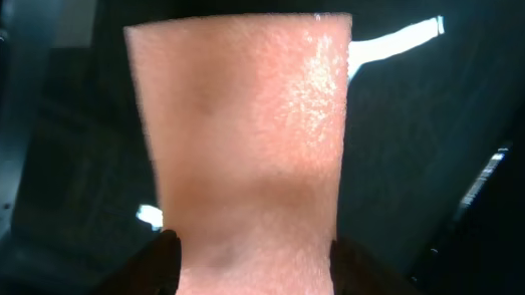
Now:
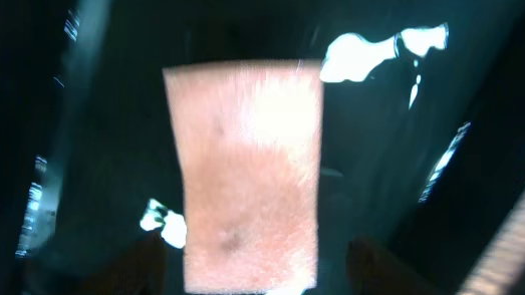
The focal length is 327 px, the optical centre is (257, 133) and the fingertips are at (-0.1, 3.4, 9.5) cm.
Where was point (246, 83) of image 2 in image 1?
[241, 44]
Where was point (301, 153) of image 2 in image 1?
[318, 141]
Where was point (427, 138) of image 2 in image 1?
[463, 142]
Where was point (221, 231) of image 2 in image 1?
[209, 244]
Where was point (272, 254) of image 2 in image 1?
[277, 274]
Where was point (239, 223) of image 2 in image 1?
[233, 234]
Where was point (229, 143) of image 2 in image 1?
[218, 127]
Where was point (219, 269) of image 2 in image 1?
[206, 292]
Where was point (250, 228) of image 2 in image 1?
[248, 241]
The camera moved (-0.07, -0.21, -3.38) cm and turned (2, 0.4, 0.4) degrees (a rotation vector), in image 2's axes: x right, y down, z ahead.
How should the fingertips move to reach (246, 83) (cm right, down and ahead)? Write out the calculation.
Match in image 1: (241, 44)
Lens distortion: small
Without the rotation = (241, 44) rotated by (-2, -0.4, -0.4) degrees = (238, 56)
Shift in y = 56 - 83 = -27 px
Pixels from centre = 56 - 133 = -77 px
Depth = (focal length * move down - pixels from centre * move ahead) / shift = (327 * (-0.21) - (-77) * (-3.38)) / (-27) = (-68.67 - 260.26) / (-27) = -328.93 / (-27) = 12.2 cm
Right of the camera = (x - centre x) * depth / focal length = (246 - 257) * 12.2 / 327 = -0.4 cm
Down from the camera = (y - centre y) * depth / focal length = (83 - 133) * 12.2 / 327 = -1.9 cm
Offset = (right, down, depth) - fingertips = (-0.4, -1.9, 12.2) - (-0.1, 3.4, 9.5) = (-0.3, -5.3, 2.7) cm
Between the fingers? no
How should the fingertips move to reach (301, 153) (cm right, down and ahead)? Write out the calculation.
Match in image 1: (318, 141)
Lens distortion: small
Without the rotation = (318, 141) rotated by (-2, -0.4, -0.4) degrees = (316, 152)
Shift in x = 316 - 301 = 15 px
Pixels from centre = 316 - 257 = 59 px
Depth = (focal length * move right - pixels from centre * move ahead) / shift = (327 * (-0.07) - 59 * (-3.38)) / 15 = (-22.89 - (-199.42)) / 15 = 176.53 / 15 = 11.8 cm
Right of the camera = (x - centre x) * depth / focal length = (301 - 257) * 11.8 / 327 = 1.6 cm
Down from the camera = (y - centre y) * depth / focal length = (153 - 133) * 11.8 / 327 = 0.7 cm
Offset = (right, down, depth) - fingertips = (1.6, 0.7, 11.8) - (-0.1, 3.4, 9.5) = (1.7, -2.7, 2.3) cm
Between the fingers? no
